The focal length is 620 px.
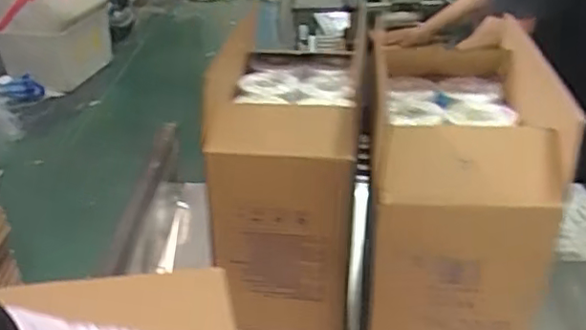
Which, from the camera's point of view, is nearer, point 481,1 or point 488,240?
point 488,240

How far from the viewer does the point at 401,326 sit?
807 millimetres

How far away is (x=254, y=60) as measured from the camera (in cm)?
108.0

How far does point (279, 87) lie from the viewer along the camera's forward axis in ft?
3.374

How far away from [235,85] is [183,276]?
0.528 metres

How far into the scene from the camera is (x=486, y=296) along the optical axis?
76.7 cm

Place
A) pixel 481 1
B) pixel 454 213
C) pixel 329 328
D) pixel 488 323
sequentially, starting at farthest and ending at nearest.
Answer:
pixel 481 1
pixel 329 328
pixel 488 323
pixel 454 213

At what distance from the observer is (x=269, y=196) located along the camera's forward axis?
2.793 ft

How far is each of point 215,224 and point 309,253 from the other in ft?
0.471

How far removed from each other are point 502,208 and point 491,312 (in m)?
0.155

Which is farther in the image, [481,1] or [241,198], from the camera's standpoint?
[481,1]

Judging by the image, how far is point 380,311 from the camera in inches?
31.51

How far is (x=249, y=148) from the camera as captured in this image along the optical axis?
820 millimetres

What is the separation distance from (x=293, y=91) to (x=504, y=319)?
471 millimetres

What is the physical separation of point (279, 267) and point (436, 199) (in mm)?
287

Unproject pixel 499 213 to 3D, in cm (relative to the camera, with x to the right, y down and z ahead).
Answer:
(23.0, 5.5, 70.5)

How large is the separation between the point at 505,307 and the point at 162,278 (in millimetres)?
444

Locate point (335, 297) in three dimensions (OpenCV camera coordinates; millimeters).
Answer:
(63, 200, 934)

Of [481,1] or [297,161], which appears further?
[481,1]

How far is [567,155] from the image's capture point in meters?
0.702

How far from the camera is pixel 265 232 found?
2.913 feet

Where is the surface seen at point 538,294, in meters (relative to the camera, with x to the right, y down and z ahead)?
(0.295, 0.156, 0.757)

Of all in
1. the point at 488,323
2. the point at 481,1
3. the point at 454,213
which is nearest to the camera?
the point at 454,213
